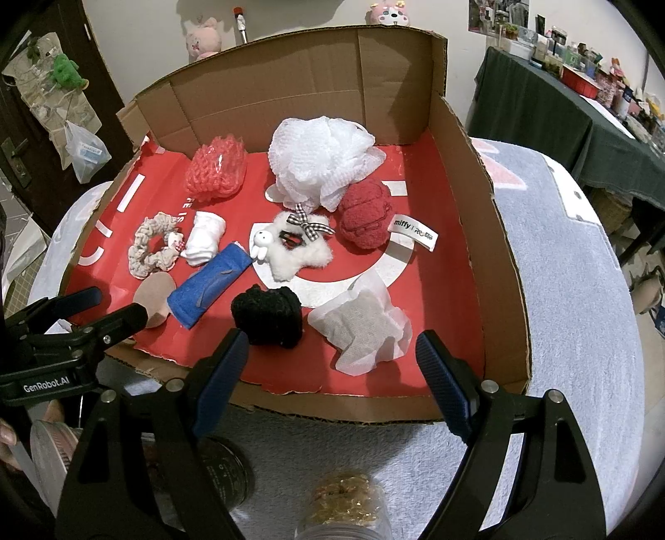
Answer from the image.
<question>Depth estimate for the fluffy white star clip seen at (293, 247), please. Use a full sentence.</question>
<answer>The distance between the lens and the fluffy white star clip seen at (293, 247) is 0.188 m.</answer>
<question>How far off is the black pompom seen at (268, 315) from whoever took this picture? Use a full sentence.</question>
<answer>Seen from the camera, the black pompom seen at (268, 315) lies at a depth of 0.147 m.</answer>
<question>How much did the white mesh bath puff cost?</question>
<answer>Can't tell from the photo.</answer>
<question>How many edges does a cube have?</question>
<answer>Twelve.</answer>
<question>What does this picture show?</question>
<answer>A robot gripper is positioned in front of a shallow cardboard box with a red interior, which holds an assortment of small soft items on a cloth-covered table.</answer>
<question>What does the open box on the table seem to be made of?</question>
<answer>Cardboard.</answer>
<question>Tell me the distance from the camera to the point seen at (361, 324). Use a full sentence.</question>
<answer>The point seen at (361, 324) sits 0.146 m from the camera.</answer>
